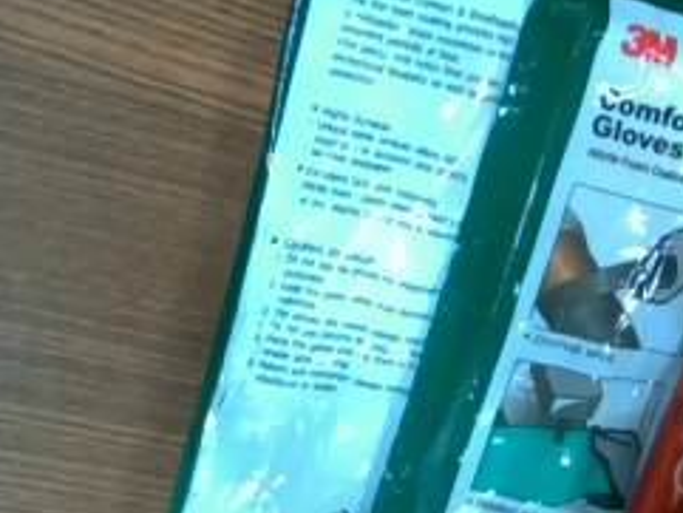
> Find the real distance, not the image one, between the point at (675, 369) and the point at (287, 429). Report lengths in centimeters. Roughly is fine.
11 centimeters.
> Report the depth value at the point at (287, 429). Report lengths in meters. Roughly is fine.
0.24 meters.
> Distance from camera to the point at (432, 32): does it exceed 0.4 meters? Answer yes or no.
No.
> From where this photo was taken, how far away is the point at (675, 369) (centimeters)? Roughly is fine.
26 centimeters.
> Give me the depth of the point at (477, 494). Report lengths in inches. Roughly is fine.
10 inches.
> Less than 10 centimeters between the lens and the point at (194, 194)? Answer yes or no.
No.
